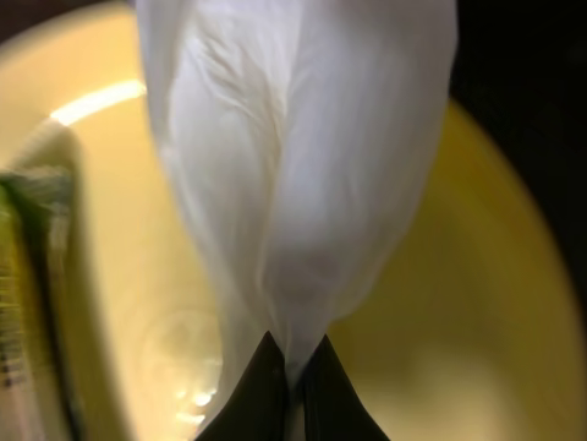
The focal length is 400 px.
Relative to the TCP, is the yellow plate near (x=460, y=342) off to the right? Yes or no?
yes
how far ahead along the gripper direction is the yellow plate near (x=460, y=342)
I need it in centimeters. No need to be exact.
1
